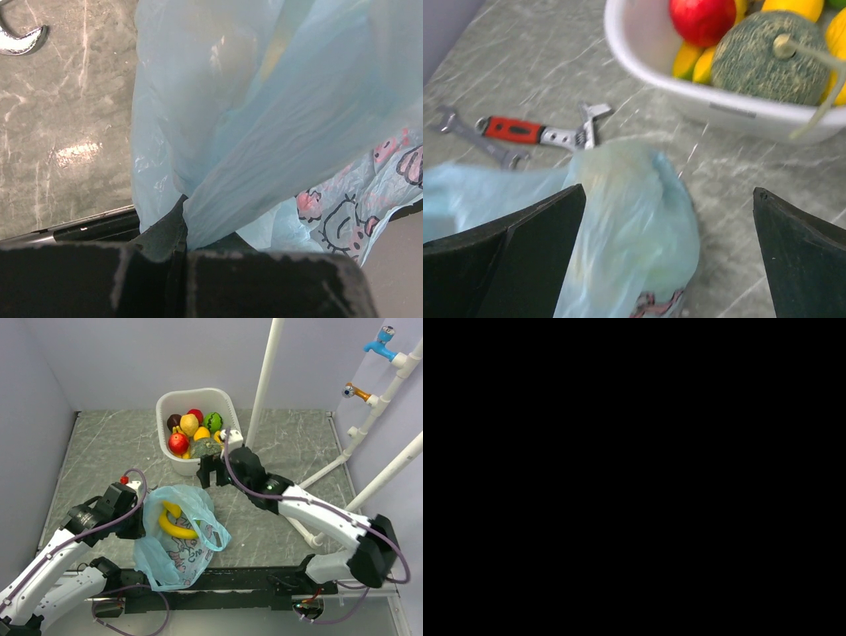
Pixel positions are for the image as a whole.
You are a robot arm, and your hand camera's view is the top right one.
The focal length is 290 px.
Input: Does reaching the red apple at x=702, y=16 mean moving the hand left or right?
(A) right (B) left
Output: (A)
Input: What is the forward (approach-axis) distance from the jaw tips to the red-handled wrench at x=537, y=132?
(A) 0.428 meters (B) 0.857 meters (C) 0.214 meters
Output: (C)
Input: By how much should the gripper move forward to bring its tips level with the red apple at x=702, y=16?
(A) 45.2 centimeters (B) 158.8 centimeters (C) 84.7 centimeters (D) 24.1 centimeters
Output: (D)
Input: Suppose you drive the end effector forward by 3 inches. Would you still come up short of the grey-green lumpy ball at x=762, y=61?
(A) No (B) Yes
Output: (B)
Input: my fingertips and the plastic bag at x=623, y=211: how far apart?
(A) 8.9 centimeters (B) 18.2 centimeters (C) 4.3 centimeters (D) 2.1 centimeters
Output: (A)
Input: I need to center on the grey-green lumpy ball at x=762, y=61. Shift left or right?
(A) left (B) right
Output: (B)
